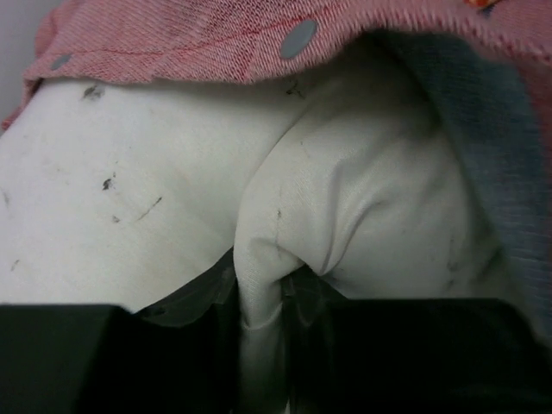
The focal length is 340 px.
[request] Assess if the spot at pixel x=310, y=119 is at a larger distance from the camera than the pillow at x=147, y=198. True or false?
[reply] False
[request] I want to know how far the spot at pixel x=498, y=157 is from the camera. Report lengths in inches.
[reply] ~3.8 in
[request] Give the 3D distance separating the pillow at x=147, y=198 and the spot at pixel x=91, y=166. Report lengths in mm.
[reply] ~35 mm
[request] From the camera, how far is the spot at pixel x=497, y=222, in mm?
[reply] ~95 mm
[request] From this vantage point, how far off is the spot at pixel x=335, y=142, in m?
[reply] ~0.107 m
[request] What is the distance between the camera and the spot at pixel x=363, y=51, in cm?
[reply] ~11.4 cm
